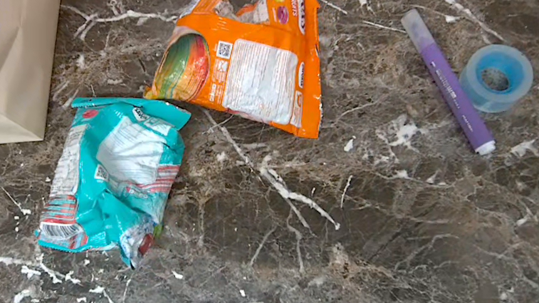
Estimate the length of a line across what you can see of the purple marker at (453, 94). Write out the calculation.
True size ~ 13.3 cm
Opposite edges: (406, 13), (488, 153)
Apparent size = sqrt((488 - 406)**2 + (153 - 13)**2) = 162 px
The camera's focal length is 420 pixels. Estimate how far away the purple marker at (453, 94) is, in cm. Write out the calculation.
Distance = focal length * true size / apparent size = 420 * 13.3 / 162 = 34.5 cm
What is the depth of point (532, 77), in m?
0.335
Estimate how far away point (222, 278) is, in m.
0.352
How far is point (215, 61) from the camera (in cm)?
34.8
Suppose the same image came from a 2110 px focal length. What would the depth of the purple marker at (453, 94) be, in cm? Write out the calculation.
Distance = focal length * true size / apparent size = 2110 * 13.3 / 162 = 173.2 cm
